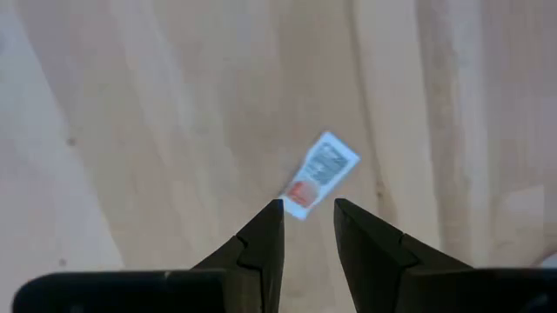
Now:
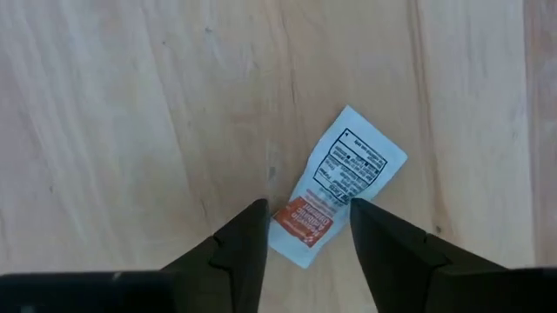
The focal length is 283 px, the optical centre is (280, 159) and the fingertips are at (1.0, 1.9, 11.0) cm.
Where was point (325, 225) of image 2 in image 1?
[313, 196]
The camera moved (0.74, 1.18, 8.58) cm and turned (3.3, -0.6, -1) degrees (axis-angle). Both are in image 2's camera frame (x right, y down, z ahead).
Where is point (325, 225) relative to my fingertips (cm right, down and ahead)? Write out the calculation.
In image 1: (313, 196)
Lens distortion: small
Corrected for the turn = (313, 196) rotated by (-3.3, 0.6, 1) degrees = (316, 213)
Disparity in y = 213 - 225 = -12 px
Pixels from centre = 213 - 159 = 54 px
Depth = (focal length * move down - pixels from centre * move ahead) / disparity = (283 * 1.18 - 54 * 8.58) / (-12) = (333.94 - 463.32) / (-12) = -129.38 / (-12) = 10.8 cm
Right of the camera = (x - centre x) * depth / focal length = (325 - 280) * 10.8 / 283 = 1.7 cm
Down from the camera = (y - centre y) * depth / focal length = (225 - 159) * 10.8 / 283 = 2.5 cm
Offset = (right, down, depth) - fingertips = (1.7, 2.5, 10.8) - (1.0, 1.9, 11.0) = (0.7, 0.6, -0.2) cm
If I closed now, would that point be between the fingertips? yes
